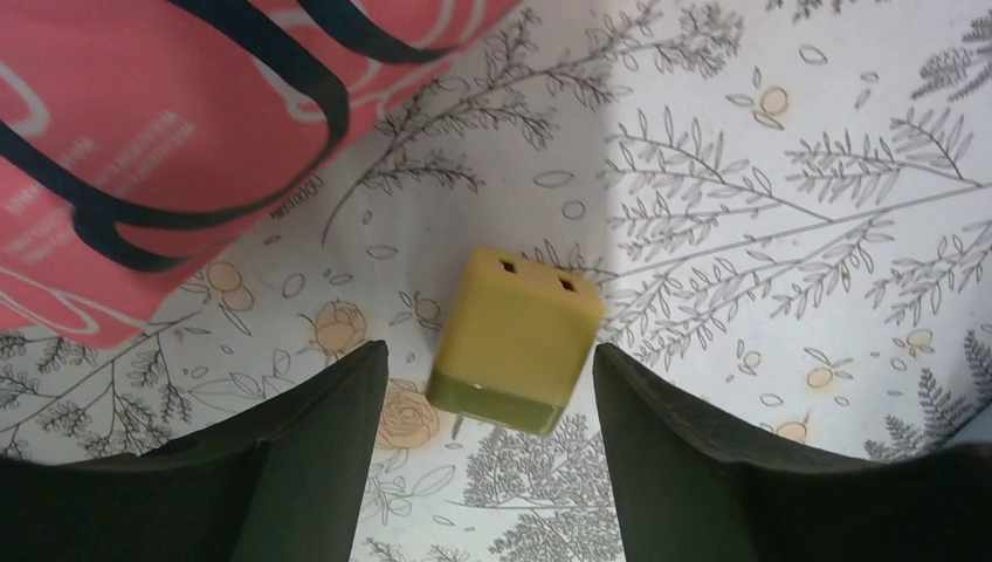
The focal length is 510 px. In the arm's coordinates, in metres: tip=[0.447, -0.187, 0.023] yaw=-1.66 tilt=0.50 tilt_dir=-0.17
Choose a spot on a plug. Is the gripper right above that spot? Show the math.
Plug: at (516, 340)
Going straight down, the gripper lands at: (491, 349)
Gap right in the image ≈ 0.006 m
Gap up in the image ≈ 0.009 m
Image right, in the arm's axes = (cos(yaw), sin(yaw)) = (cos(-1.66), sin(-1.66)) = (-0.089, -0.996)
Image up, in the arm's axes = (-sin(yaw), cos(yaw)) = (0.996, -0.089)
Move = gap right × image right + gap up × image up = 0.006 × (-0.089, -0.996) + 0.009 × (0.996, -0.089) = (0.008, -0.007) m
Goal = tip + move = (0.447, -0.187) + (0.008, -0.007) = (0.455, -0.194) m
Distance to move = √(0.008² + (-0.007)²) = 0.011 m
Lined up (within 0.02 m)? 0.011 < 0.02, so yes
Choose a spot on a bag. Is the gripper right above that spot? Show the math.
Bag: at (140, 130)
Going straight down, the gripper lands at: (491, 349)
Gap right in the image ≈ -0.056 m
Gap up in the image ≈ 0.065 m
Image right, in the arm's axes = (cos(yaw), sin(yaw)) = (cos(-1.66), sin(-1.66)) = (-0.089, -0.996)
Image up, in the arm's axes = (-sin(yaw), cos(yaw)) = (0.996, -0.089)
Move = gap right × image right + gap up × image up = -0.056 × (-0.089, -0.996) + 0.065 × (0.996, -0.089) = (0.070, 0.050) m
Goal = tip + move = (0.447, -0.187) + (0.070, 0.050) = (0.517, -0.137) m
Distance to move = √(0.070² + 0.050²) = 0.086 m
Lined up (within 0.02 m)? 0.086 ≥ 0.02, so no
